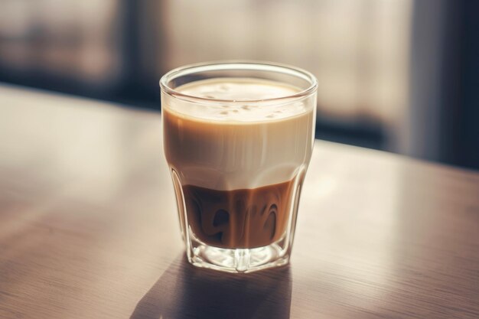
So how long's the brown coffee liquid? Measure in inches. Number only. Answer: 1.9
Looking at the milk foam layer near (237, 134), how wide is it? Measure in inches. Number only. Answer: 2.7
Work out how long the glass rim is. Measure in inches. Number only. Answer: 3.1
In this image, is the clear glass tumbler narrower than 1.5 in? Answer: No.
